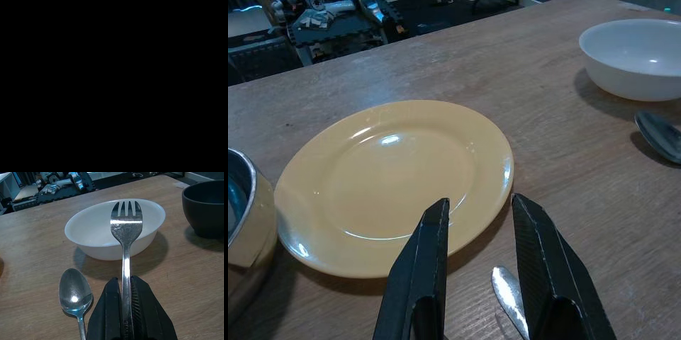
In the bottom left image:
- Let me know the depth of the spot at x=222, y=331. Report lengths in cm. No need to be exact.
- 15 cm
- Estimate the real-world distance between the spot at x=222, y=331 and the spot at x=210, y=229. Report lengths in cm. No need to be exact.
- 14 cm
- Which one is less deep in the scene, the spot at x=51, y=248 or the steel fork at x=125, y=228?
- the steel fork at x=125, y=228
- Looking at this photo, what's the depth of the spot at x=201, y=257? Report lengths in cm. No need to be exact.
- 23 cm
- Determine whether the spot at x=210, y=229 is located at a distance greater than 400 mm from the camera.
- no
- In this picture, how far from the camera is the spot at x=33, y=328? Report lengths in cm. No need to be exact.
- 18 cm
